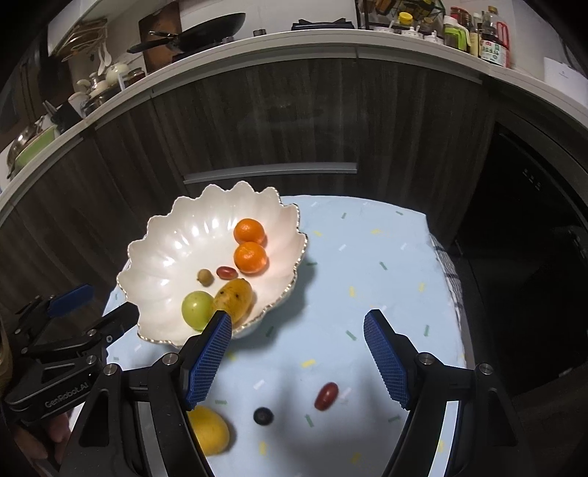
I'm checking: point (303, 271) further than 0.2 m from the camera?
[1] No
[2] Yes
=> 2
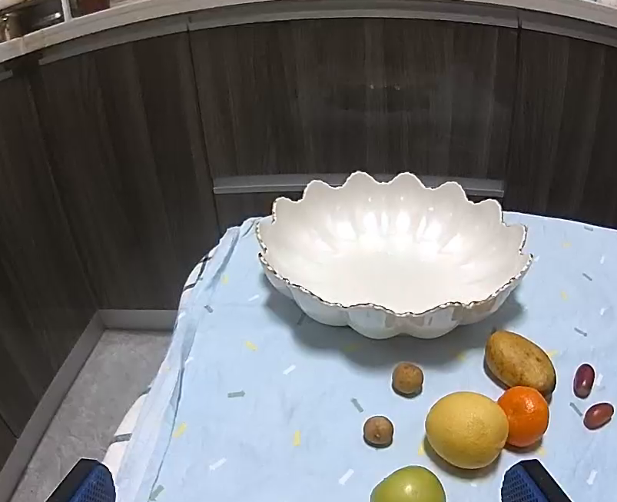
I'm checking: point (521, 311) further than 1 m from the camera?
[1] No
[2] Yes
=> 1
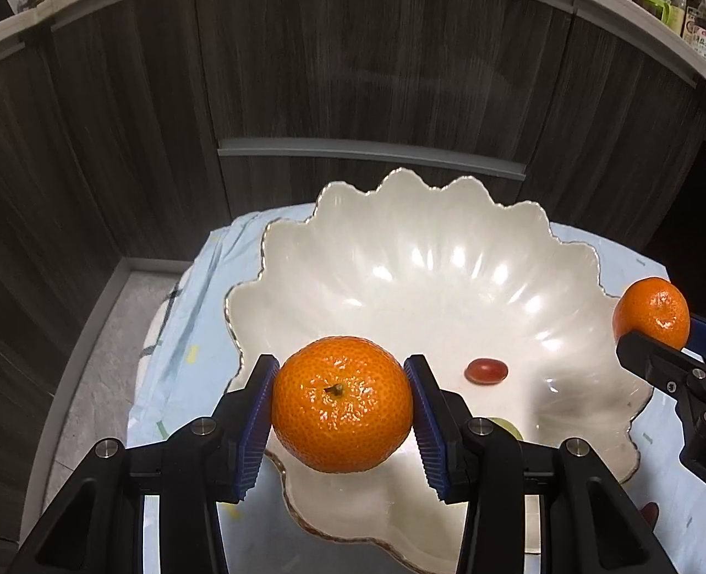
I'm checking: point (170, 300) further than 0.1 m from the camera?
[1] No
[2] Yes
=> 2
